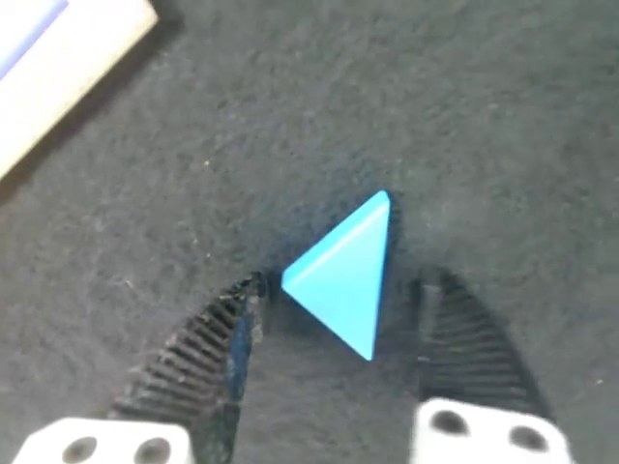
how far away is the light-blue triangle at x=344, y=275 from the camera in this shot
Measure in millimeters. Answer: 105mm.
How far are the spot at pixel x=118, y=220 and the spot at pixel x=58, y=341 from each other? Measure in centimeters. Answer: 4.7cm.
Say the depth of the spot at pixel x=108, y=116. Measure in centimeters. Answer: 9.9cm.
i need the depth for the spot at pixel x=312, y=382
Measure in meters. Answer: 0.136m.
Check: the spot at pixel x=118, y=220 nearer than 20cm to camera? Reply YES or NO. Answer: YES.
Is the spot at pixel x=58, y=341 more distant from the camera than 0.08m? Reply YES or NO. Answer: YES.
